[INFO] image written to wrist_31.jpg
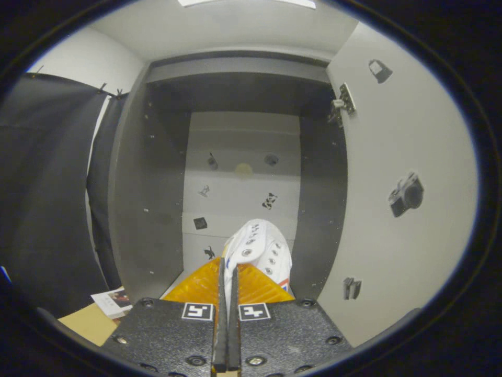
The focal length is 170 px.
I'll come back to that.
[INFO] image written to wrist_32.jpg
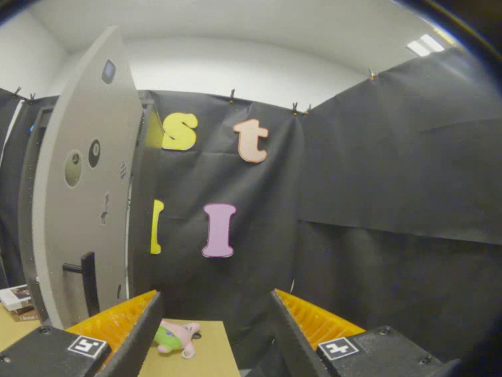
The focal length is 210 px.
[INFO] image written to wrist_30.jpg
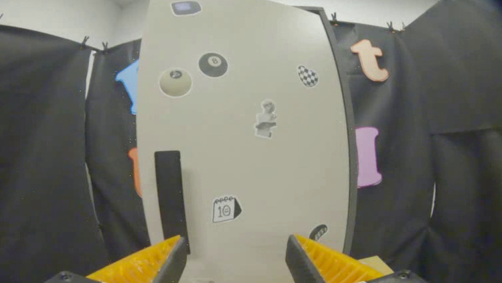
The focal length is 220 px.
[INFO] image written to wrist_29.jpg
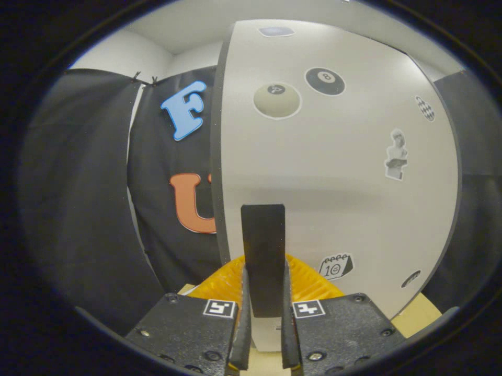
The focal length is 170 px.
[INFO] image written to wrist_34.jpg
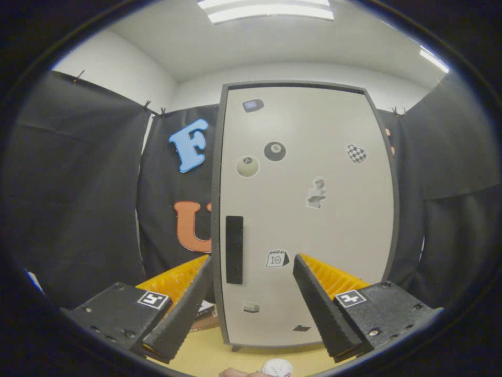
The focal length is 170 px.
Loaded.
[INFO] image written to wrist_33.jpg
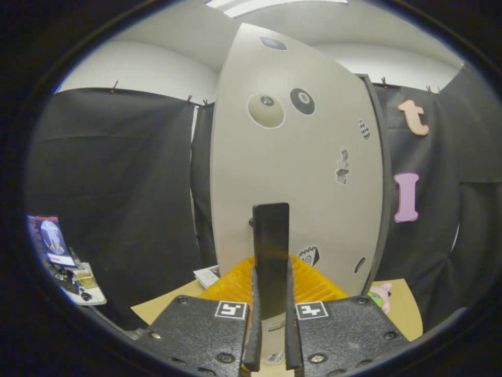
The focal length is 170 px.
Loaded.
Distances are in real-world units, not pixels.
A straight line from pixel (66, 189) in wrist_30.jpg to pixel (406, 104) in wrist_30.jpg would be 1751 mm long.
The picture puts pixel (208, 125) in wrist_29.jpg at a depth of 690 mm.
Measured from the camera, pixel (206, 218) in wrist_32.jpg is 1055 mm away.
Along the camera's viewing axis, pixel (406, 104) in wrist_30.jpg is 882 mm out.
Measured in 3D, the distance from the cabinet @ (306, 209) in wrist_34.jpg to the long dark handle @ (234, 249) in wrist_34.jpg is 167 mm.
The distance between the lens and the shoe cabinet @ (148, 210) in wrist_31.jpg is 291 mm.
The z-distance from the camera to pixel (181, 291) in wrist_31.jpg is 79 mm.
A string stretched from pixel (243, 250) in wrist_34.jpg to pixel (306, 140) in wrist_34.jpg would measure 284 mm.
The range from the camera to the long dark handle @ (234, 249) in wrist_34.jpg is 315 mm.
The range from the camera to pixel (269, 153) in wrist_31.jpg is 488 mm.
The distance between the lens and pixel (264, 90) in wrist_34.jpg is 354 mm.
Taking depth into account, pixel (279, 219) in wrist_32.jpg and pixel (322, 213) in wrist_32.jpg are 247 mm apart.
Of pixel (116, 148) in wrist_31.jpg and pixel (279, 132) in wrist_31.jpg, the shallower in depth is pixel (116, 148) in wrist_31.jpg.
